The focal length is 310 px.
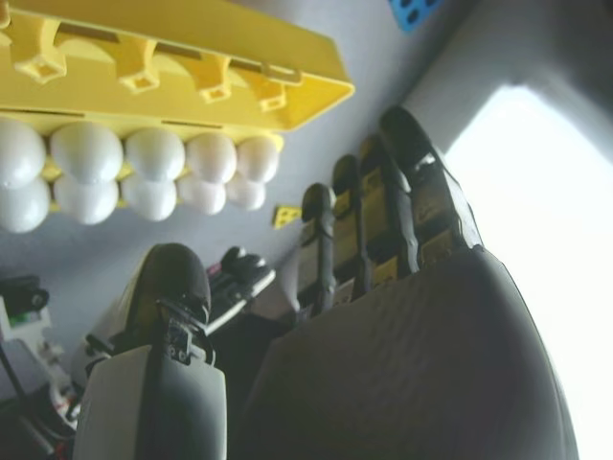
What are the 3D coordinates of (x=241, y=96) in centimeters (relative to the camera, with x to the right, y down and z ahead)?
(-7.1, -12.3, 26.2)

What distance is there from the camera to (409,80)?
369 mm

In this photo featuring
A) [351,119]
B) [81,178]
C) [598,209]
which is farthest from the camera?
[351,119]

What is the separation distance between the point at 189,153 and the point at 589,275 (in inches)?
15.21

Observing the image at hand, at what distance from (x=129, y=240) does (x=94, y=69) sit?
0.687 feet

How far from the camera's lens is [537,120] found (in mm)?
288

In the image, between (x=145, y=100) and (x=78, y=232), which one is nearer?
(x=145, y=100)

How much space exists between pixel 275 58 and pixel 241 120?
0.295 feet

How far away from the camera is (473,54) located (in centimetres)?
31.9

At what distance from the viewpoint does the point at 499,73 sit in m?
0.300

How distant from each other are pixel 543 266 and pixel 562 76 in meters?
0.184

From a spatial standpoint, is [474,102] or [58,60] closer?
[58,60]

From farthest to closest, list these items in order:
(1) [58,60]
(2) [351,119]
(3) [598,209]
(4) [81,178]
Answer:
(2) [351,119] > (3) [598,209] > (4) [81,178] > (1) [58,60]

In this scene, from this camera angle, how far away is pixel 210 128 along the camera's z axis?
25.1 cm

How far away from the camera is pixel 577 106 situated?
0.262 metres

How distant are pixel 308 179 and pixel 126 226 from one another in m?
0.223

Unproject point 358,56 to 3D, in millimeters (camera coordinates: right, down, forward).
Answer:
(30, -182, 304)

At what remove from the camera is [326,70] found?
0.209m

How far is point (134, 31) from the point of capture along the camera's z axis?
13.3 cm

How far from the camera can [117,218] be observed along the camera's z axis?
32.0cm

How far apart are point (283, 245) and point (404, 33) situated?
366 mm

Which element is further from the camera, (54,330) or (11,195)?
(54,330)

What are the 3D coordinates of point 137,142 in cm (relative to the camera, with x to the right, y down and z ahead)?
(-13.4, -7.2, 22.2)
